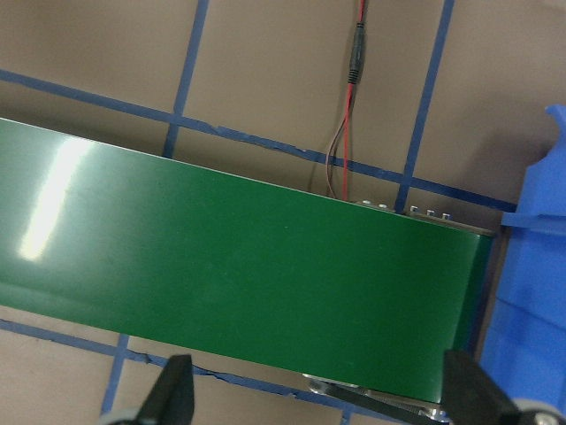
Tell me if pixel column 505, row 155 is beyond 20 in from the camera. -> nope
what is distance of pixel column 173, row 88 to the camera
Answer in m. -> about 0.40 m
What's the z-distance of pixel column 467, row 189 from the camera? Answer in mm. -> about 419 mm
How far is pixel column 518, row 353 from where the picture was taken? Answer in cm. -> about 36 cm
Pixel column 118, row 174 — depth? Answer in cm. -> about 34 cm
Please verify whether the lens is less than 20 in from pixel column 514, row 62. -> yep
